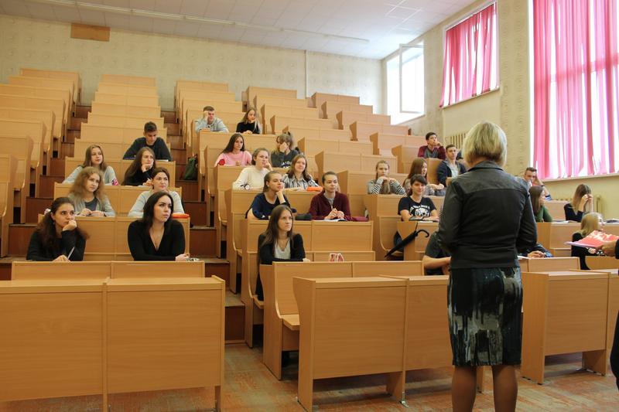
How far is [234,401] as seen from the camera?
223 cm

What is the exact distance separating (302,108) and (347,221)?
4.02 metres

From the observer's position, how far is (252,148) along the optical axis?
18.2 ft

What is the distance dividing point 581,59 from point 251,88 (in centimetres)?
459

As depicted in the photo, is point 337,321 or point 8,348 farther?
point 337,321

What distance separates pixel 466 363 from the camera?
1639mm

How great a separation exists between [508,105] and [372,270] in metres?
4.62

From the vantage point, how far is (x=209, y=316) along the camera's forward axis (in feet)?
6.87

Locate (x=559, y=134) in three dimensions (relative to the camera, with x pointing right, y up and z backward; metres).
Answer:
(2.85, 0.82, -5.91)

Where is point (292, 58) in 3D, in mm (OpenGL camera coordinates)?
(-307, 2604, -9164)

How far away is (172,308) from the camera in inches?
80.7

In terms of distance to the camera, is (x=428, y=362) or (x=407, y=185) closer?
(x=428, y=362)

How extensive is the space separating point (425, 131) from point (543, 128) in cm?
243

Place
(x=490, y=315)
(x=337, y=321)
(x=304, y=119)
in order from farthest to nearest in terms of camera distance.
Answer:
(x=304, y=119) → (x=337, y=321) → (x=490, y=315)

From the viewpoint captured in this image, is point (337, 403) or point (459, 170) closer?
point (337, 403)

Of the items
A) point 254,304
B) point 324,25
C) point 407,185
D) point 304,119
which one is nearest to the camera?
point 254,304

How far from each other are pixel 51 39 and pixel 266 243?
683 centimetres

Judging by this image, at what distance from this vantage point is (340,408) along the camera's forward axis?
86.7 inches

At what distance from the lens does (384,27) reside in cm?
809

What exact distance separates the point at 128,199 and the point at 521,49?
16.7 ft

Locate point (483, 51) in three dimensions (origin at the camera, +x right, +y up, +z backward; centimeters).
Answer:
(236, 210, -707)

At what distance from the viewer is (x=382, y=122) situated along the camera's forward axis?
26.5 ft

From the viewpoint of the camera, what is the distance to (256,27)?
8.17 m
